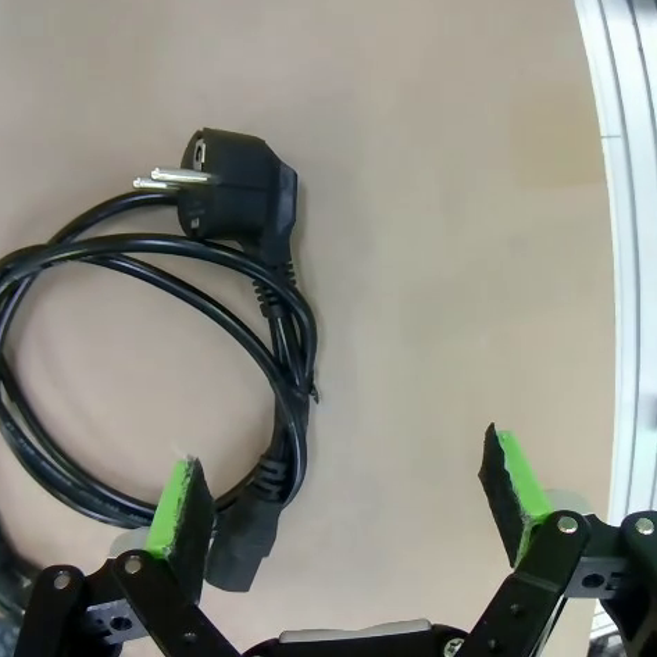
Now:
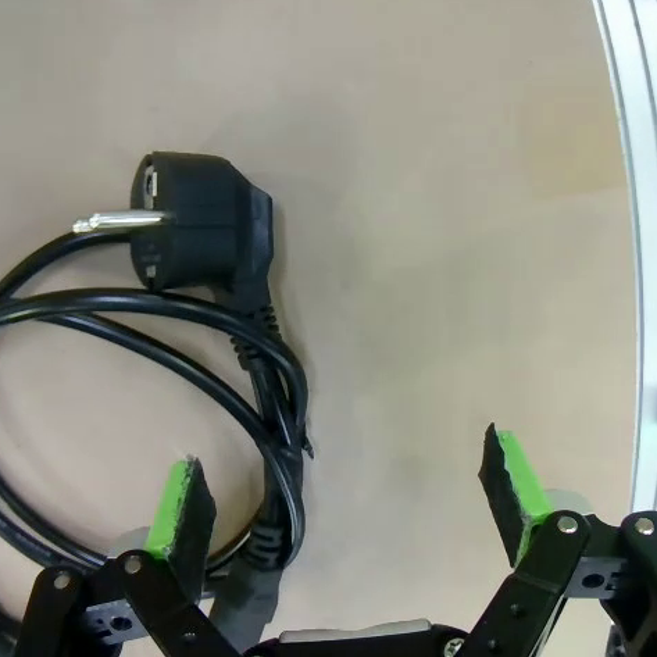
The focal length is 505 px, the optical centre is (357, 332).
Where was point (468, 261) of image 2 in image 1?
[461, 239]
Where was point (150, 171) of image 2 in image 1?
[200, 143]
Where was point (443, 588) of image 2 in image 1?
[431, 549]
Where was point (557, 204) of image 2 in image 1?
[541, 195]
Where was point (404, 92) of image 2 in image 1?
[412, 95]
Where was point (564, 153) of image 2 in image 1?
[548, 151]
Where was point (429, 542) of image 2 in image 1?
[419, 499]
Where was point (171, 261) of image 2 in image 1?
[212, 215]
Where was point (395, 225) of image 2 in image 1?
[399, 205]
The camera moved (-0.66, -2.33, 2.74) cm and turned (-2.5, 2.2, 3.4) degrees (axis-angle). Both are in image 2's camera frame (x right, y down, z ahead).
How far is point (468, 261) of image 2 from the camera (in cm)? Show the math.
Match in image 1: (461, 239)
Lens distortion: small
Corrected for the turn = (461, 239) rotated by (2.5, -2.2, -3.4) degrees = (435, 211)
Shift in y = 211 - 261 = -50 px
Pixels from centre = 211 - 332 = -121 px
Depth = (focal length * move down - pixels from centre * move ahead) / shift = (505 * (-2.33) - (-121) * 2.74) / (-50) = (-1176.65 - (-331.54)) / (-50) = -845.11 / (-50) = 16.9 cm
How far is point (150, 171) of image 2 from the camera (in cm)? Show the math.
Match in image 1: (200, 143)
Lens distortion: too large to triangulate
Estimated depth ≈ 12.1 cm
